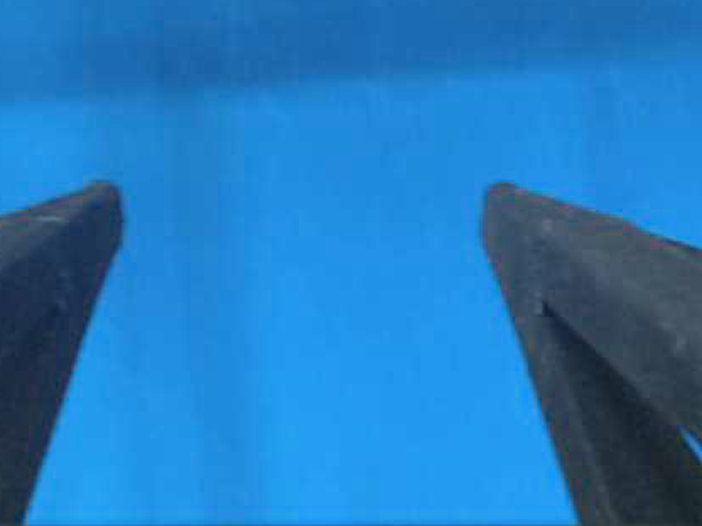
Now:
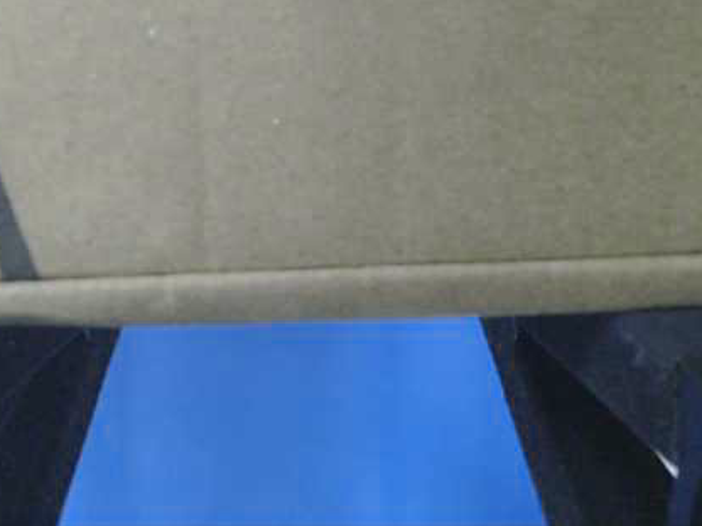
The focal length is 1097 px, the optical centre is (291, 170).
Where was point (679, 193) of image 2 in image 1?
out of view
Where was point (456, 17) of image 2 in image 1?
out of view
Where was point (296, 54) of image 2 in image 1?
out of view
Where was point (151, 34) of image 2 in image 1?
out of view
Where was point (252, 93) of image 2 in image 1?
out of view
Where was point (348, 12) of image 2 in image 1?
out of view
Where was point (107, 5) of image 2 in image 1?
out of view
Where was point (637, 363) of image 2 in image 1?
on the gripper
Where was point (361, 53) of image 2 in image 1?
out of view
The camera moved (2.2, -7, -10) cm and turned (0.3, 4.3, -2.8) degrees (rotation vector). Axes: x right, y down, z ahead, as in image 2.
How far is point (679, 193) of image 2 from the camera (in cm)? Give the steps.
Match in image 1: out of view, so can't triangulate
Depth by eye ≈ 9.8 cm
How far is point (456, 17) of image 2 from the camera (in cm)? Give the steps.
Match in image 1: out of view, so can't triangulate
Depth by eye ≈ 9.1 cm
